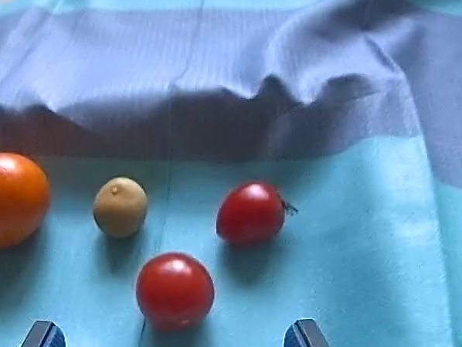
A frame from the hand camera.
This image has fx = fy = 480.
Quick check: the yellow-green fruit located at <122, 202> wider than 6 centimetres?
no
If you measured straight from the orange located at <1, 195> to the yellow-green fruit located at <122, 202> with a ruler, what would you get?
5.5 centimetres
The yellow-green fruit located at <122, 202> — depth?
21.4 centimetres
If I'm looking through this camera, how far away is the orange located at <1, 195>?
20.4 centimetres
